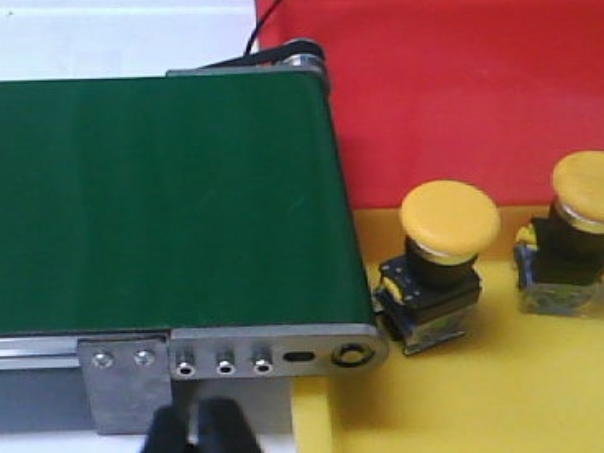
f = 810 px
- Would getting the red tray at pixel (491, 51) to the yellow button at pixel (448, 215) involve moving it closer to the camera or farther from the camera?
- Closer.
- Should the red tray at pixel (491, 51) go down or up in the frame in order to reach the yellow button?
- Down.
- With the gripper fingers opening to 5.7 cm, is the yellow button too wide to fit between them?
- No.
